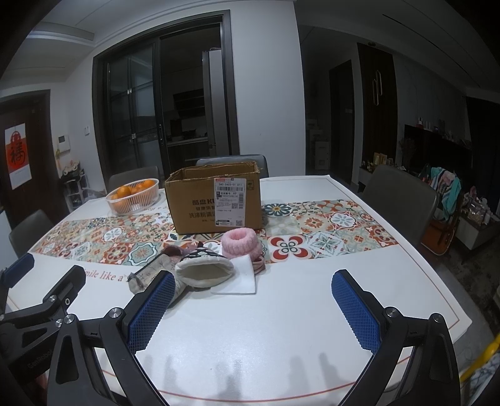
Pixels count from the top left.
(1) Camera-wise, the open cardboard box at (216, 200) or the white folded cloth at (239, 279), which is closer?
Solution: white folded cloth
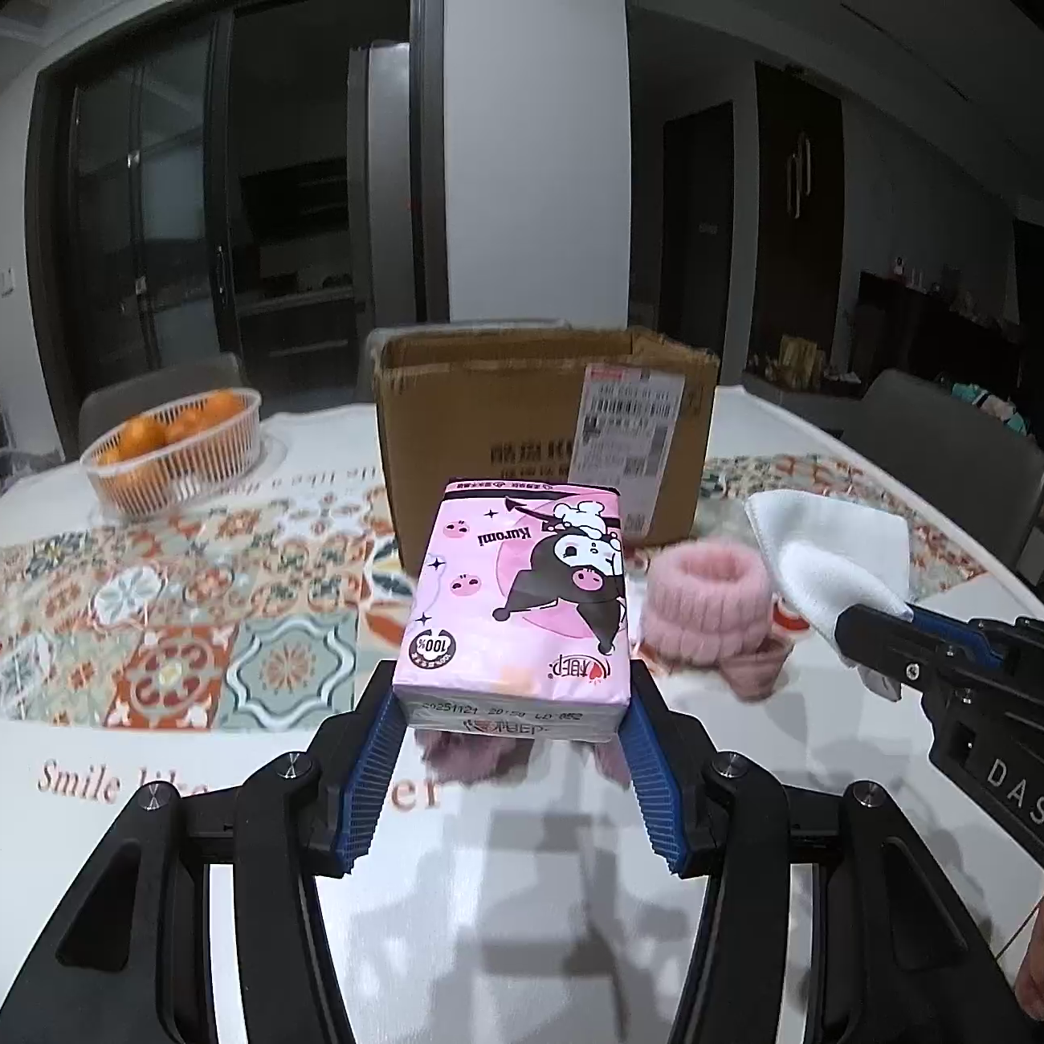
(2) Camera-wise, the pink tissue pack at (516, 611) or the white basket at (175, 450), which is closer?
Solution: pink tissue pack
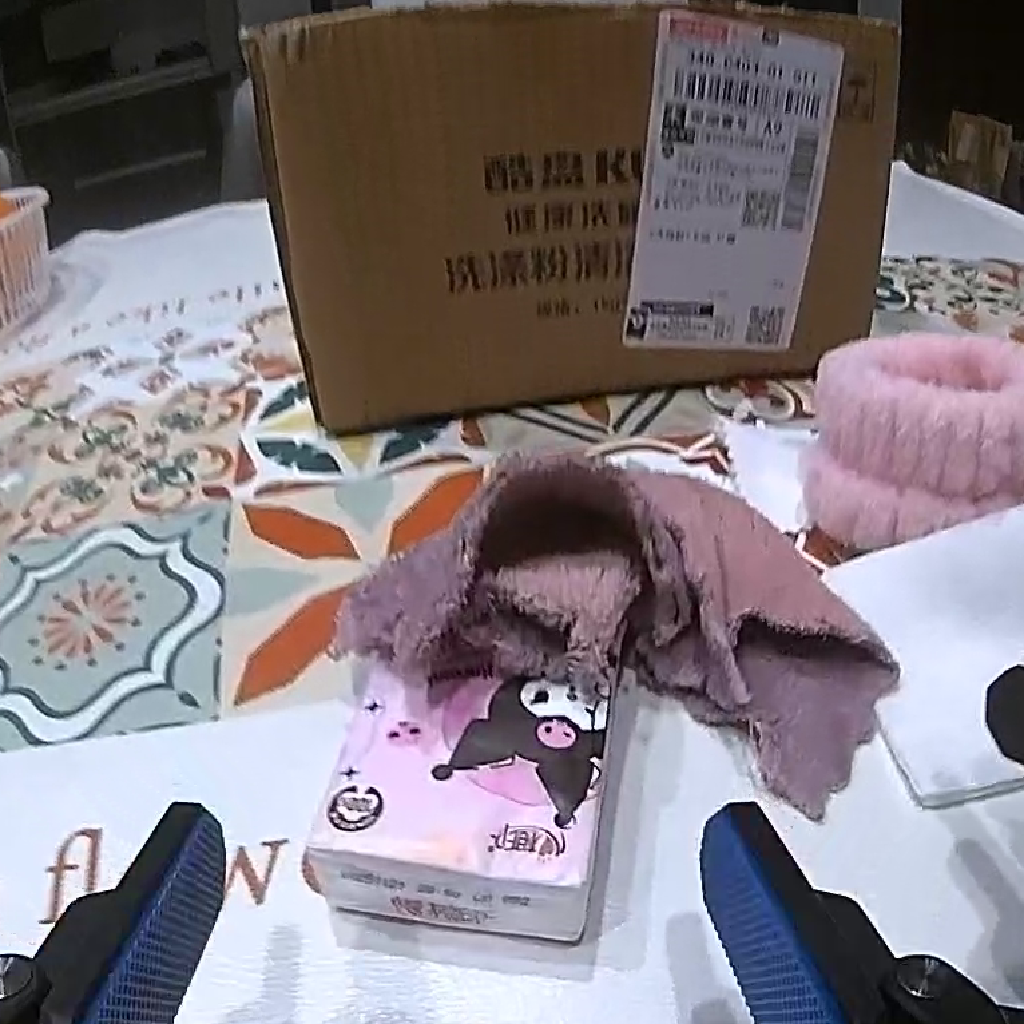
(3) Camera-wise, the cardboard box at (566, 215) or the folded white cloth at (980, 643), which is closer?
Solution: folded white cloth
